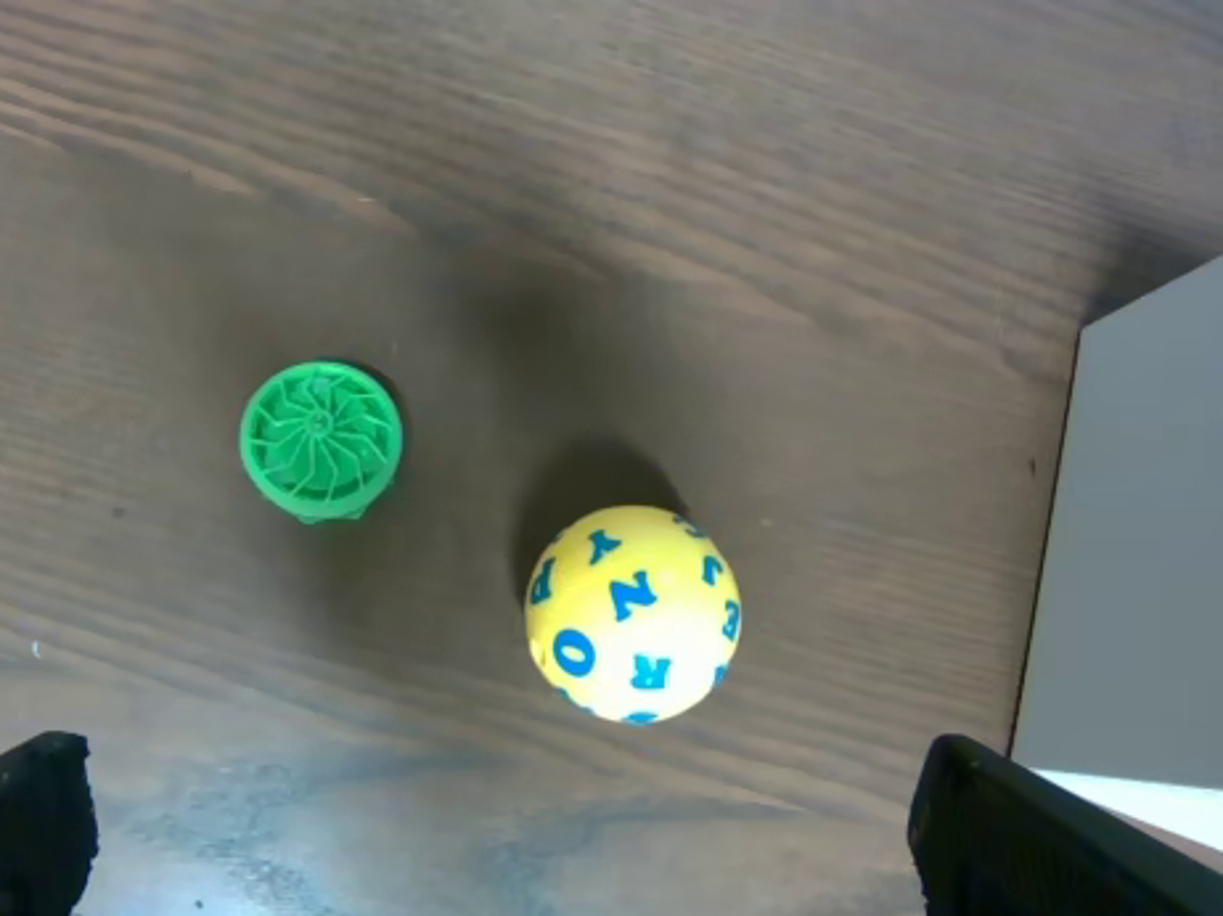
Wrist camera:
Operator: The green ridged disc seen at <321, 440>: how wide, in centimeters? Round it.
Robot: 5 cm
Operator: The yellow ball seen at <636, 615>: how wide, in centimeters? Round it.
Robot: 6 cm
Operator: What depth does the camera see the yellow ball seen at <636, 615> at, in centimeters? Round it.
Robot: 24 cm
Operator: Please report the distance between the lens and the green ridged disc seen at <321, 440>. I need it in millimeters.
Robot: 276 mm
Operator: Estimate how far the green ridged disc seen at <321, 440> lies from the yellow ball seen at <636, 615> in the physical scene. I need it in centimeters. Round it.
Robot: 11 cm
